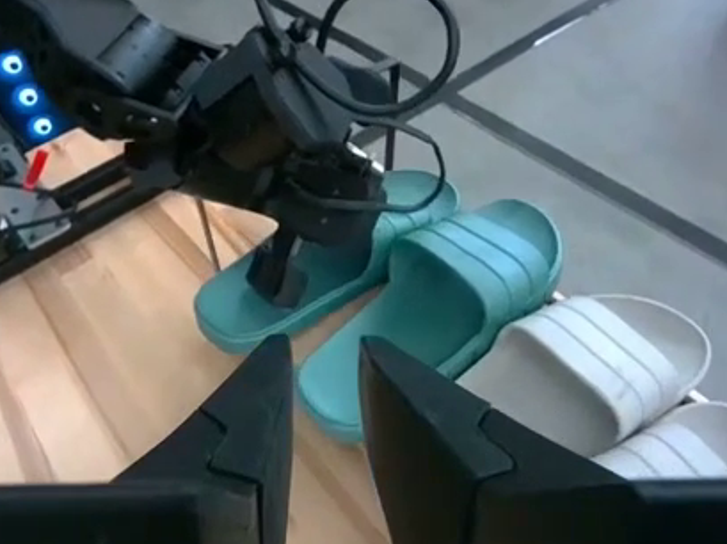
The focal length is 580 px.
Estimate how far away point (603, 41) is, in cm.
232.2
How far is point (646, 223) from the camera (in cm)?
172.2
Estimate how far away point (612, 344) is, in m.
0.383
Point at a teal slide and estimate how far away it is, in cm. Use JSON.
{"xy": [477, 264], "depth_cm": 42.7}
